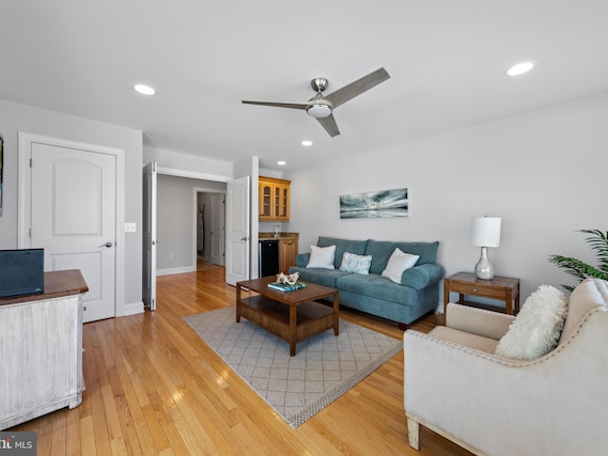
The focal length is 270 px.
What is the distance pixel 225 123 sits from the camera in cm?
311

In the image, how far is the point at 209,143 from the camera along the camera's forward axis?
3890 mm

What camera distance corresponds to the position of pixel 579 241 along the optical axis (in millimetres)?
2534

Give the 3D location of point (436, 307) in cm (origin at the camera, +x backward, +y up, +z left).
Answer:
(-348, -102, -172)

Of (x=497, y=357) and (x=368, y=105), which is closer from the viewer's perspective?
(x=497, y=357)

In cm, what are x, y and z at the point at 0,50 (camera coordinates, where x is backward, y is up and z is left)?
(-184, 121, 207)

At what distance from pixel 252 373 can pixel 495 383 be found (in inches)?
63.0

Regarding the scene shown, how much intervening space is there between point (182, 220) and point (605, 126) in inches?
270

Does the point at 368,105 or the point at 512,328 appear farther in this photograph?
the point at 368,105

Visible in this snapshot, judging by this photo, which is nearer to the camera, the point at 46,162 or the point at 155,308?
the point at 46,162

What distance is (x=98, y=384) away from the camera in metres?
1.90

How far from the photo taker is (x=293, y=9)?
1.47 m

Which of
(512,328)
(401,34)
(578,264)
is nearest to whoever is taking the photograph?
(512,328)

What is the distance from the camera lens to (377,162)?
4162 millimetres

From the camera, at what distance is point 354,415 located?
5.35 ft

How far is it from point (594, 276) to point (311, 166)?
4123 mm

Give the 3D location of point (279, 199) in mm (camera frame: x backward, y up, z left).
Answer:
(-5524, 596, 509)

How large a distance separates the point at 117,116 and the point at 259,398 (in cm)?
317

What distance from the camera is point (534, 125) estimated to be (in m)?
2.76

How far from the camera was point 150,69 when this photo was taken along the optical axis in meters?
2.05

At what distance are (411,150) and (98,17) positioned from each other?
3.48 meters

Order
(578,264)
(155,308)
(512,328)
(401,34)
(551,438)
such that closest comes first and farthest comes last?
1. (551,438)
2. (512,328)
3. (401,34)
4. (578,264)
5. (155,308)

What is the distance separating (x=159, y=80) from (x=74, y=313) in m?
1.83
